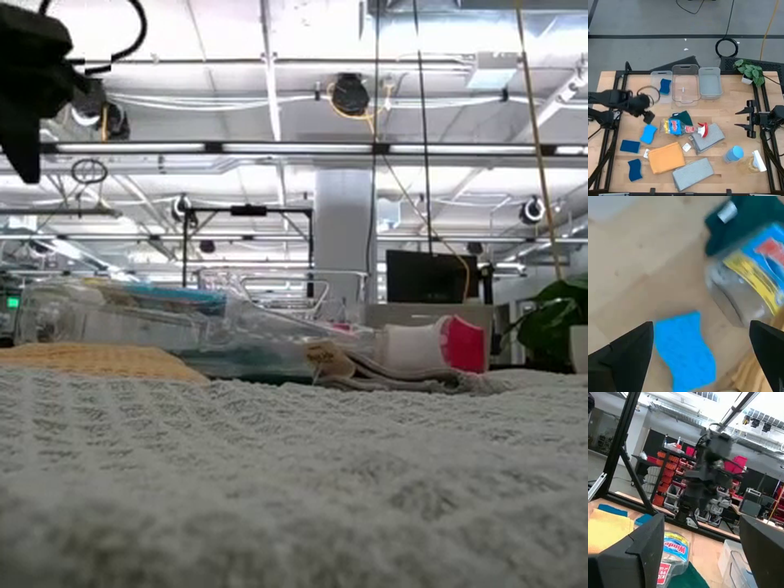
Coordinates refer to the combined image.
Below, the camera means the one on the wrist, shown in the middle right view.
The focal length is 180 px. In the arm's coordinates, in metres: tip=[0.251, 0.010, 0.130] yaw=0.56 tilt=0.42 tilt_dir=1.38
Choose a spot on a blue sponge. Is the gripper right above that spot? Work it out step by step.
Blue sponge: at (685, 351)
Spot straight below the gripper: (661, 304)
Offset right in the picture ≈ 0.032 m
Offset up in the picture ≈ -0.067 m
Picture right, in the arm's axes = (cos(yaw), sin(yaw)) = (cos(0.56), sin(0.56)) = (0.847, 0.531)
Picture up, in the arm's axes = (-sin(yaw), cos(yaw)) = (-0.531, 0.847)
Move = offset right × picture right + offset up × picture up = 0.032 × (0.847, 0.531) + (-0.067) × (-0.531, 0.847) = (0.063, -0.040) m
Target = tip + move = (0.251, 0.010) + (0.063, -0.040) = (0.314, -0.030) m
Length of the move = √(0.063² + (-0.040)²) = 0.075 m
Lined up (within 0.02 m)? 0.075 ≥ 0.02, so no
